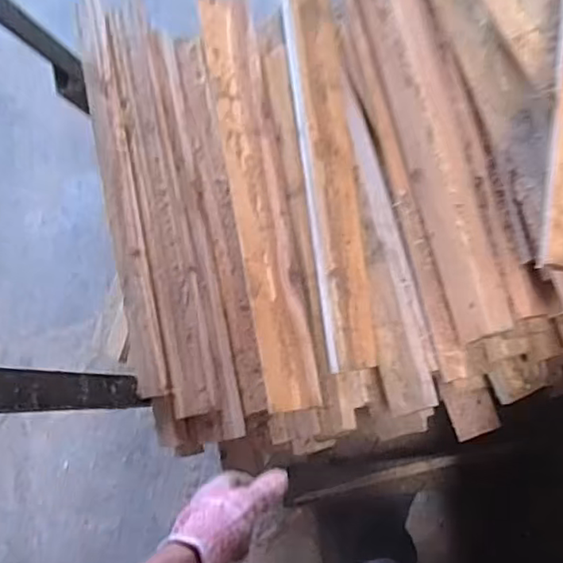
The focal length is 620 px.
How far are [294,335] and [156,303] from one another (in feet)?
0.58

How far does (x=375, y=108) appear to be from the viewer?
0.77m

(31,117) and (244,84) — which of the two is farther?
(31,117)

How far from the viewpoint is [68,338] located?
142.3 cm

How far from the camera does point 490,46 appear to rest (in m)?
0.66

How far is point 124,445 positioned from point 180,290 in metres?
0.70

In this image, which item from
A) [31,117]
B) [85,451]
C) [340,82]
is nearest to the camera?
[340,82]

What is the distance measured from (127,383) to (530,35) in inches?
23.30

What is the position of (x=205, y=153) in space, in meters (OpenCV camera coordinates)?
(-0.085, -0.152, 0.831)

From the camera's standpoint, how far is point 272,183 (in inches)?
30.98

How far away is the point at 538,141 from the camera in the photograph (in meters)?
0.61

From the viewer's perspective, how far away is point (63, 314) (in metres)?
1.44

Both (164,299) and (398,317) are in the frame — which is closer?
(398,317)

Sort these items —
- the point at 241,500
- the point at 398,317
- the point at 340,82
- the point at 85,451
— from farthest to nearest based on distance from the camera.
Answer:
the point at 85,451 → the point at 340,82 → the point at 398,317 → the point at 241,500

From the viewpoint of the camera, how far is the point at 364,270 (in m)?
0.76

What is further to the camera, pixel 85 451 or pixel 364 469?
pixel 85 451

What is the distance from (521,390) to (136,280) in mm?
488

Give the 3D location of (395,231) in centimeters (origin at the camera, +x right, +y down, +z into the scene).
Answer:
(14.2, -5.7, 75.4)

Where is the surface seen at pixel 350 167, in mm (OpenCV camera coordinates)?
(90, -133, 777)

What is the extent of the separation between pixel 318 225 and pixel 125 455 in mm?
829

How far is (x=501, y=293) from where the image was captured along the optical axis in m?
0.66

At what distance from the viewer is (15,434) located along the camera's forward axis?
1422 mm

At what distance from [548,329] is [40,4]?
1341mm
